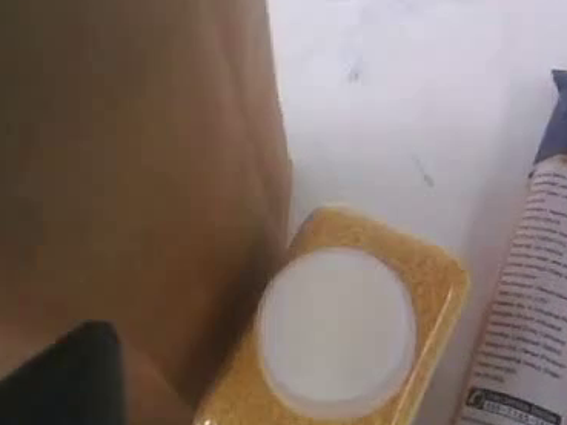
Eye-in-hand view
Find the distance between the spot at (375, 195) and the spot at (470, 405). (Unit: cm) 11.2 cm
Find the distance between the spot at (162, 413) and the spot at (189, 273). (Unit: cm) 6.1 cm
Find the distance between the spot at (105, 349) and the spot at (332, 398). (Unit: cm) 8.5 cm
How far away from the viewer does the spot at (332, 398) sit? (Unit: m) 0.181 m
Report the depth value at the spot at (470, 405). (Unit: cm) 30.8 cm
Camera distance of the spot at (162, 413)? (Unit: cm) 24.8 cm
